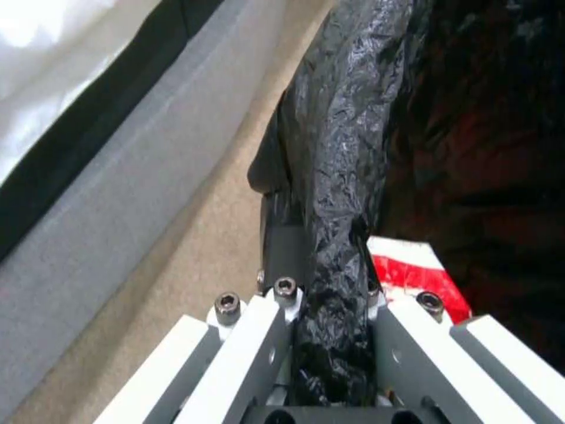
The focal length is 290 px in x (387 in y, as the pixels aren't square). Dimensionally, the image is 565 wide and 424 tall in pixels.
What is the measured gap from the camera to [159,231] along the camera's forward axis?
19.52 inches

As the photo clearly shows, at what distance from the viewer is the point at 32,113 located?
21.0cm

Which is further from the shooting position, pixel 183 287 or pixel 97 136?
pixel 183 287

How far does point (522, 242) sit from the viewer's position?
215 mm

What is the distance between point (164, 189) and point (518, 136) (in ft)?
1.441

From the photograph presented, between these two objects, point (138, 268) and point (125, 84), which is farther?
point (138, 268)

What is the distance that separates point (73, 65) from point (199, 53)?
9.18 inches

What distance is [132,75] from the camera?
348mm

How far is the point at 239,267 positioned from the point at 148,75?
254 mm

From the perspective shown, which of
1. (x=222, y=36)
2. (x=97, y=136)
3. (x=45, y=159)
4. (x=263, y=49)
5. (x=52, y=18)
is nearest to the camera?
(x=52, y=18)

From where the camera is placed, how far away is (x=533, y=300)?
212 mm

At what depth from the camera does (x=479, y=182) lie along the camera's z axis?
216mm

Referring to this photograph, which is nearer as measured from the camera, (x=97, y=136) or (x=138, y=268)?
(x=97, y=136)

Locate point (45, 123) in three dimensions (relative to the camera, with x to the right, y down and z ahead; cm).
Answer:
(-19.0, -5.4, 22.7)

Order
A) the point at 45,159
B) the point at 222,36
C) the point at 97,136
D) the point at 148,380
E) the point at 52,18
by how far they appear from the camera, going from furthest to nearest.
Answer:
1. the point at 222,36
2. the point at 97,136
3. the point at 45,159
4. the point at 52,18
5. the point at 148,380

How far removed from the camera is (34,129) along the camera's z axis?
21.9 cm

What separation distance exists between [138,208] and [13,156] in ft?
0.704

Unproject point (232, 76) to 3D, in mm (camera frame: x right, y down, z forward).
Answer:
(-92, -183, 508)

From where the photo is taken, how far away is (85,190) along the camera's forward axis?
1.090ft

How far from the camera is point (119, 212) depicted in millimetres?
395

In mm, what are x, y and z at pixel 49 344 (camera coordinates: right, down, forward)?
(-317, 132, 385)

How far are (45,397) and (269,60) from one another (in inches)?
23.80

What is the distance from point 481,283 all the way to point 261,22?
50.5cm
